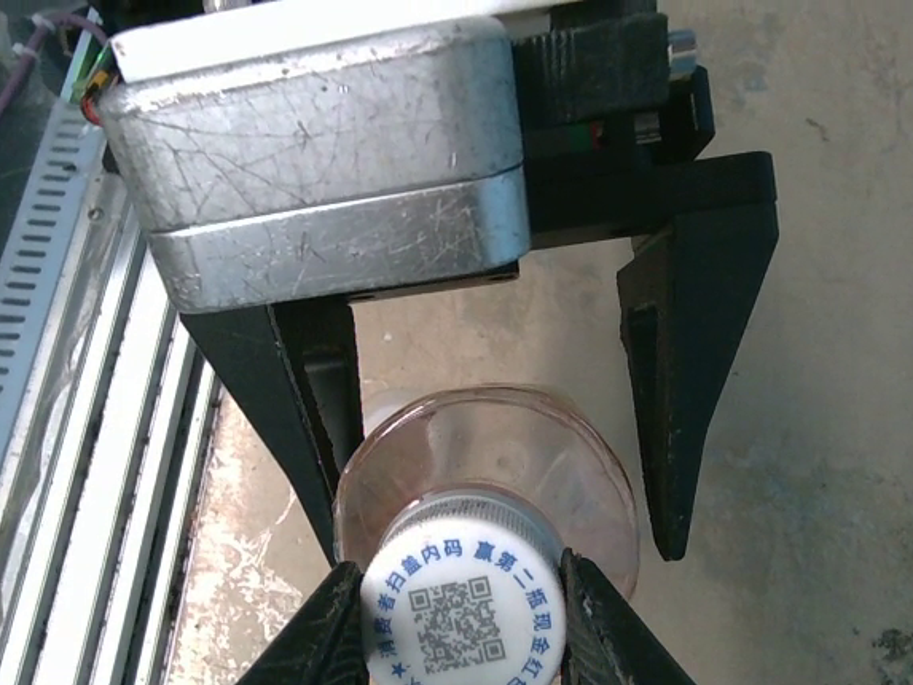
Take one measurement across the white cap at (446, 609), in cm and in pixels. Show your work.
True size ≈ 2.5 cm
Edge pixels: (364, 614), (563, 604)
Size in pixels = √((563 - 364)² + (614 - 604)²) = 199 px
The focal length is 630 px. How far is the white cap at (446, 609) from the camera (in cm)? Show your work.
Distance from the camera = focal length · true size / size in pixels = 630 · 2.5 / 199 = 7.9 cm
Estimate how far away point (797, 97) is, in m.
0.43
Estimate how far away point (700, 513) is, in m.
0.35
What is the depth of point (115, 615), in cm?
33.0
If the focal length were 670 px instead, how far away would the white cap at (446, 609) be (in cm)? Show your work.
Distance from the camera = focal length · true size / size in pixels = 670 · 2.5 / 199 = 8.4 cm
